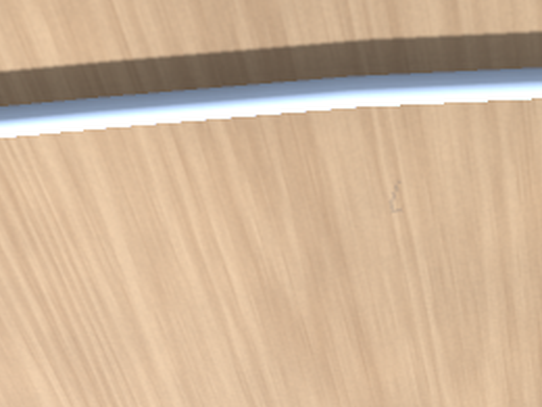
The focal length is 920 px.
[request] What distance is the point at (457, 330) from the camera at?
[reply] 157 mm
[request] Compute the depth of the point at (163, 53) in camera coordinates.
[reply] 133 mm
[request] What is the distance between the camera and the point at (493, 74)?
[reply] 129 mm
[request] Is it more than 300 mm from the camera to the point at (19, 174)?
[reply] Nope
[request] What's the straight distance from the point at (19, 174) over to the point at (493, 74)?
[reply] 72 mm
